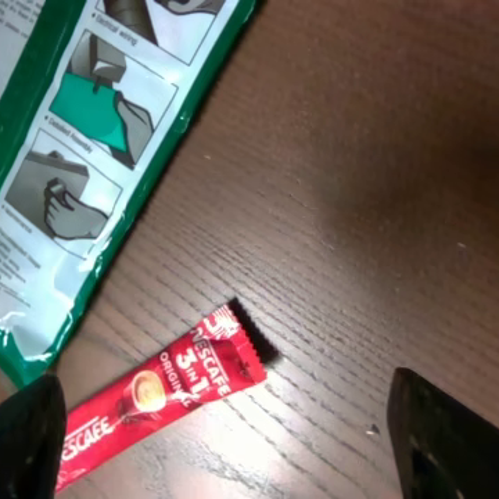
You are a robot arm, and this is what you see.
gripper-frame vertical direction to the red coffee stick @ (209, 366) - down
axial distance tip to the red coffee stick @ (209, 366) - 2.9 inches
